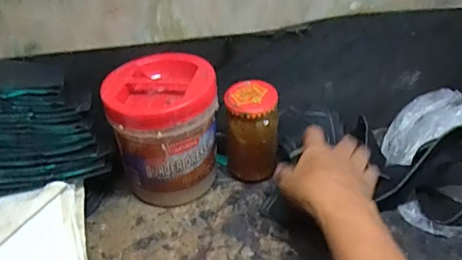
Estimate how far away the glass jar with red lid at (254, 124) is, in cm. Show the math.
Endpoints: (251, 79), (251, 182)
Real size ≈ 12.2 cm
Size in the image = 182 - 79 = 103 px
Focal length ≈ 460 px
Distance from the camera = focal length · real size / size in the image = 460 · 12.2 / 103 = 54.5 cm
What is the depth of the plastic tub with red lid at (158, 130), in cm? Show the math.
Endpoints: (158, 53), (158, 206)
Real size ≈ 17.6 cm
Size in the image = 206 - 53 = 153 px
Distance from the camera = focal length · real size / size in the image = 460 · 17.6 / 153 = 52.9 cm
